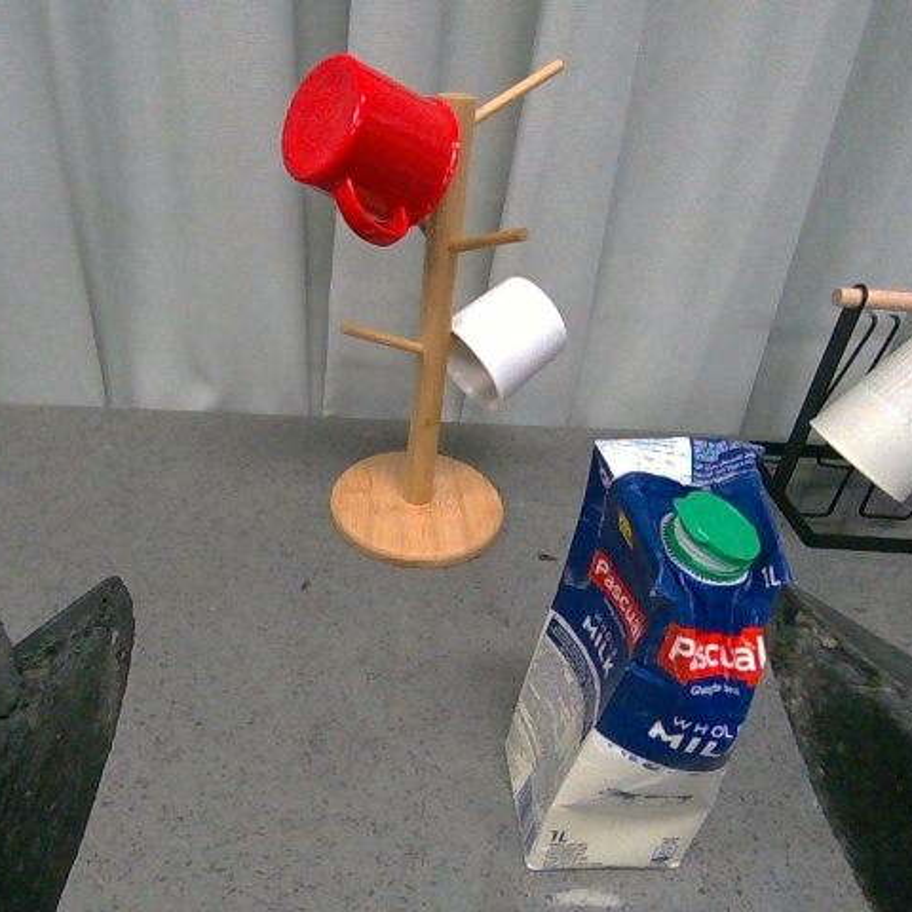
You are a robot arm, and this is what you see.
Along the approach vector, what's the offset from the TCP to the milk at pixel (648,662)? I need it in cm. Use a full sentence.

Only counting the approach direction, the milk at pixel (648,662) is forward of the fingertip plane by 11.8 cm.

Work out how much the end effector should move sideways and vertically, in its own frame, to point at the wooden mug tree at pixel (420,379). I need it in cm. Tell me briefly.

Shift 2.4 cm right and 13.5 cm down.

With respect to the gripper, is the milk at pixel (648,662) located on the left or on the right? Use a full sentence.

The milk at pixel (648,662) is positioned to the gripper's right.

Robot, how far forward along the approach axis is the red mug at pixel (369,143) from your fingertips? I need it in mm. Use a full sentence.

The red mug at pixel (369,143) lies ahead of the gripper tips, along the gripper axis, by 325 mm.

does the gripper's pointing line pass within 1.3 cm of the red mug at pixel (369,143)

No.

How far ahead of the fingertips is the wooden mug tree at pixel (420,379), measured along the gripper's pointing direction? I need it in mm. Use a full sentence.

The fingertips would draw even with the wooden mug tree at pixel (420,379) after a forward move of 396 mm.

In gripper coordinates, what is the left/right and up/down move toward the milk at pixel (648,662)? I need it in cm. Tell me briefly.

You'd move 8.8 cm right and 12.2 cm down.

